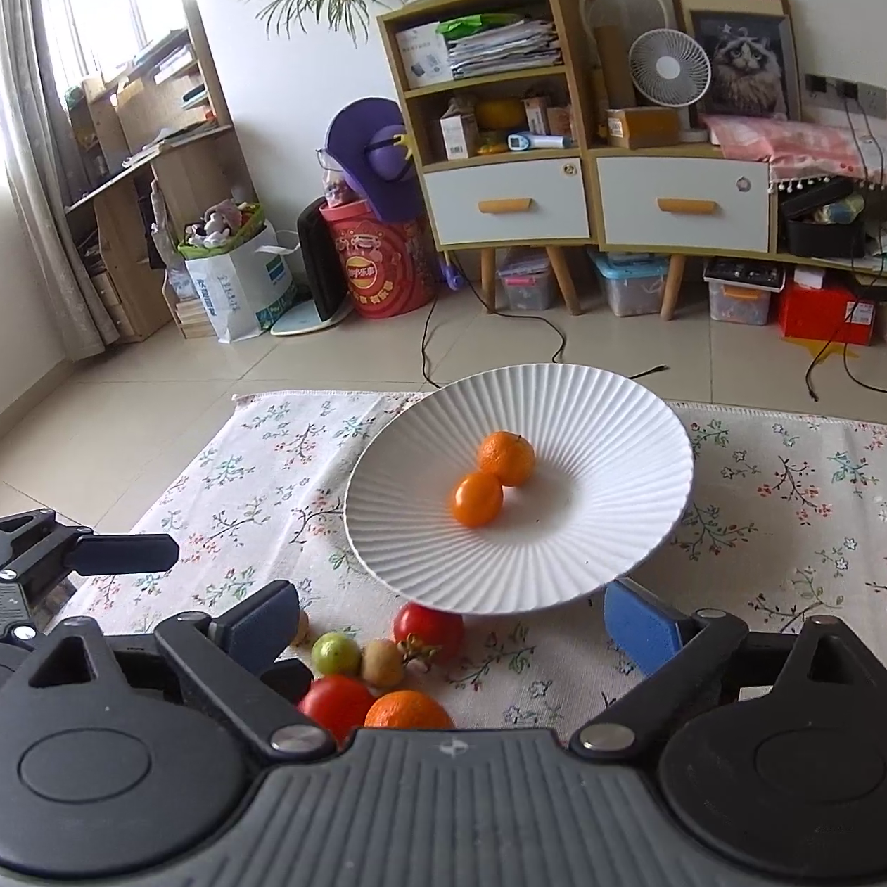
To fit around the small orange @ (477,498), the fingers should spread 30 millimeters.
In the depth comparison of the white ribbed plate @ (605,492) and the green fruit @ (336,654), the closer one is the green fruit.
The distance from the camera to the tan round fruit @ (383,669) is 249 millimeters.
